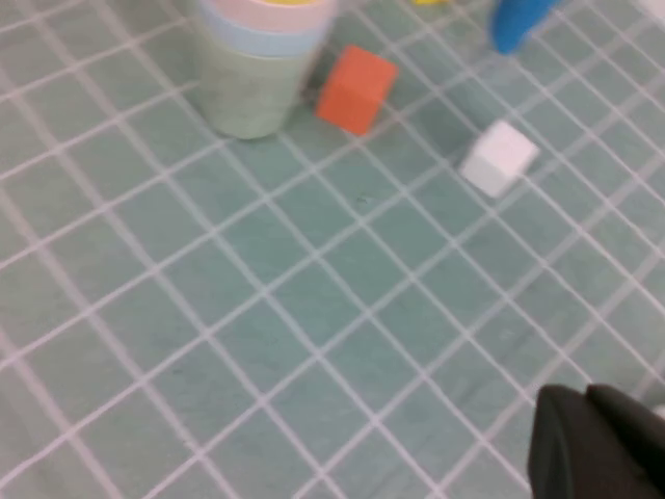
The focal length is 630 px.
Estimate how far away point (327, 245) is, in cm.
38.6
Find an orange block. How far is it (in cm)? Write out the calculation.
Pixel: (356, 89)
Opposite edges: (338, 124), (373, 54)
Apparent size = √((373 - 338)² + (124 - 54)²) = 78 px
Physical size ≈ 5.0 cm
Distance from the camera = focal length × physical size / apparent size = 630 × 5.0 / 78 = 40.4 cm
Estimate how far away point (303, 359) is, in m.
0.35
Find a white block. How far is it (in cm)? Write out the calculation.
Pixel: (499, 157)
Opposite edges: (475, 186), (520, 132)
Apparent size = √((520 - 475)² + (186 - 132)²) = 70 px
Physical size ≈ 4.5 cm
Distance from the camera = focal length × physical size / apparent size = 630 × 4.5 / 70 = 40.5 cm
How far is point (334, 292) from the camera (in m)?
0.37
